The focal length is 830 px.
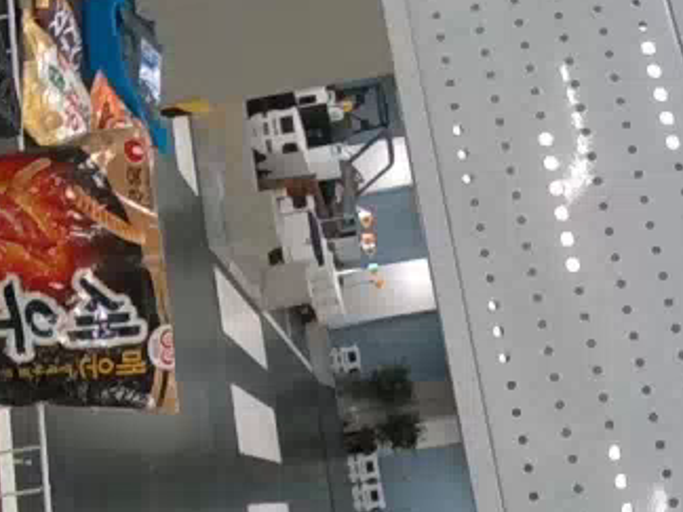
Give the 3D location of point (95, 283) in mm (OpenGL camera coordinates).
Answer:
(-136, -16, -465)

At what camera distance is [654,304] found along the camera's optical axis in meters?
0.461

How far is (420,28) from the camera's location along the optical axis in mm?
536

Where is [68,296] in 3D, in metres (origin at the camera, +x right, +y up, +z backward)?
(-0.149, -0.023, -0.457)

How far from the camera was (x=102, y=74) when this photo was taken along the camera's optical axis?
1605 mm

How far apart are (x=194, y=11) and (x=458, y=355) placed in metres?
1.956

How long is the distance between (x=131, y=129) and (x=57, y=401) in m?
0.168

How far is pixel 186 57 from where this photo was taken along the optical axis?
2391mm

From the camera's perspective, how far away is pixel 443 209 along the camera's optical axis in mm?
497

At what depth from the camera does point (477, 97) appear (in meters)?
0.517

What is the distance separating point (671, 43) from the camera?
0.514 meters

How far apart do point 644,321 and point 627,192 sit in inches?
3.09

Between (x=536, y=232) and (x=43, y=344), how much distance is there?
0.929 ft

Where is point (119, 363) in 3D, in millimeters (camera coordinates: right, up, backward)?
(-124, -61, -464)

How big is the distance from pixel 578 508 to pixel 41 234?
32.5 centimetres

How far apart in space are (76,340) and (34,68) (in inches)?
36.98

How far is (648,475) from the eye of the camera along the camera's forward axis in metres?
0.425

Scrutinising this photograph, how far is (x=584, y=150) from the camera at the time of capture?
1.637ft
